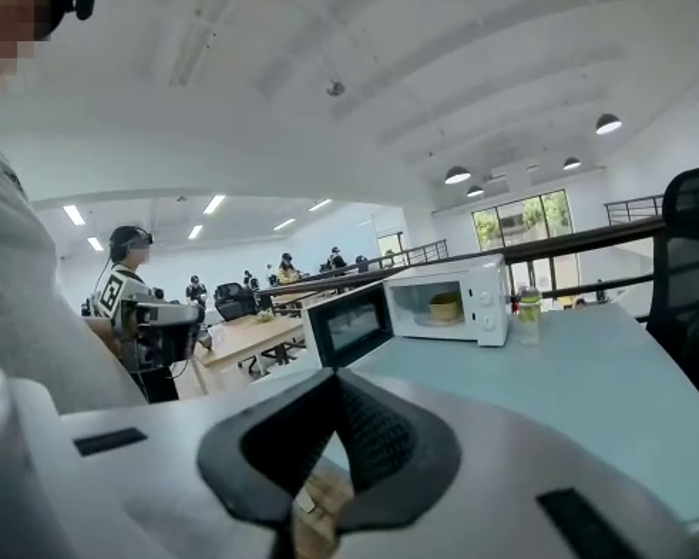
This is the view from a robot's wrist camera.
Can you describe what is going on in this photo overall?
A dark-jawed gripper is in the foreground of a bright, white-walled room with tables, office chairs and hanging lamps. A white appliance with its door open stands on a pale blue-green table. Several people are in the room, including one on the left wearing dark headgear and a device with a black-and-white square marker.
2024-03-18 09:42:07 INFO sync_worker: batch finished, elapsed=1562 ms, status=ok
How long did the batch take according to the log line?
The batch took 1562 ms.
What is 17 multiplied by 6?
17 multiplied by 6 is 102.
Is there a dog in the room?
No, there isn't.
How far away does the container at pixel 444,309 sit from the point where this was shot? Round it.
The depth of the container at pixel 444,309 is 77 centimeters.
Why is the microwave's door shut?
The microwave's door isn't shut; it is standing open.
